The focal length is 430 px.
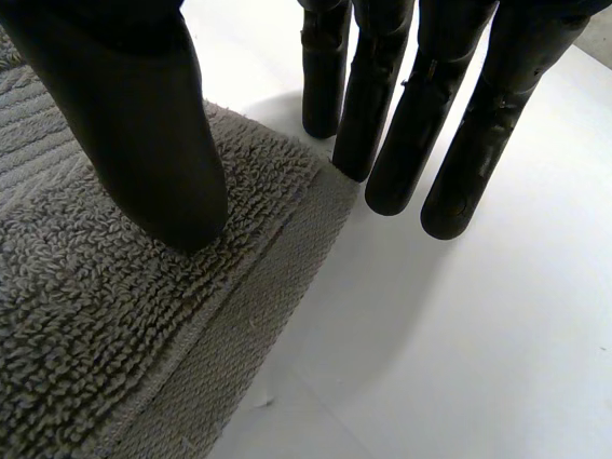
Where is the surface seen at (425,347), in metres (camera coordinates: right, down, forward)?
(0.034, 0.034, 0.120)

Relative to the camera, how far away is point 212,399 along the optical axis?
9.2cm

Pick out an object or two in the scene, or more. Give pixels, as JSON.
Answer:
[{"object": "hem", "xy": [266, 306]}]

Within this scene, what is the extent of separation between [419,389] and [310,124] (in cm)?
10.4

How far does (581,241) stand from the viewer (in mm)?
186

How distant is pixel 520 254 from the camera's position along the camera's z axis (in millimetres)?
164

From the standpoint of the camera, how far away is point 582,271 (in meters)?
0.171

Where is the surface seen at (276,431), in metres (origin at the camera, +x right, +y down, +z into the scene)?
(-0.006, 0.044, 0.093)

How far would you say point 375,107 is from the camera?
14.2cm

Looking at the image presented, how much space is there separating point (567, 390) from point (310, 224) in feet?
0.311

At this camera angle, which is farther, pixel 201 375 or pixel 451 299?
pixel 451 299

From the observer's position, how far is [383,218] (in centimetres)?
14.8

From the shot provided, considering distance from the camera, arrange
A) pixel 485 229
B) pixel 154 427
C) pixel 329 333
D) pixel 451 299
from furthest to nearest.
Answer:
pixel 485 229 > pixel 451 299 > pixel 329 333 > pixel 154 427

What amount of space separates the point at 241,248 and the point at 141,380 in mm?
40

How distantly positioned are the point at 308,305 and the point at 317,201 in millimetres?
36

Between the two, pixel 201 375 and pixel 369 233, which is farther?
pixel 369 233

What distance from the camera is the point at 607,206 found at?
8.64 inches

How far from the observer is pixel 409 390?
0.110 metres
